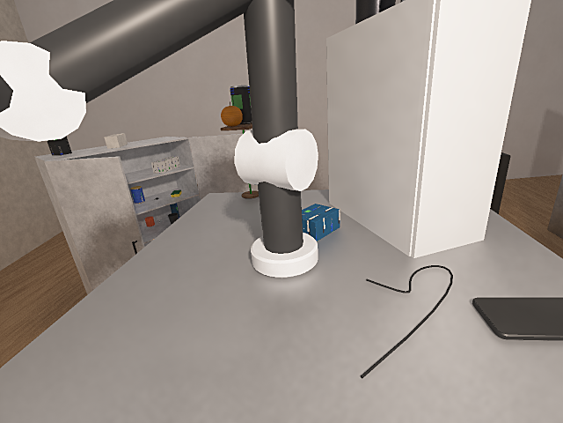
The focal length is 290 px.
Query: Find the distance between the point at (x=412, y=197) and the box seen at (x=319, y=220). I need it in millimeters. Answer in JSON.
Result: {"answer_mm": 188}
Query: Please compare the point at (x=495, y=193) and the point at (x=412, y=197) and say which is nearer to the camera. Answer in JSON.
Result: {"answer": "point at (x=412, y=197)"}
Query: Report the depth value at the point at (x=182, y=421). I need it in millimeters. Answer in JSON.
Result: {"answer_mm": 287}
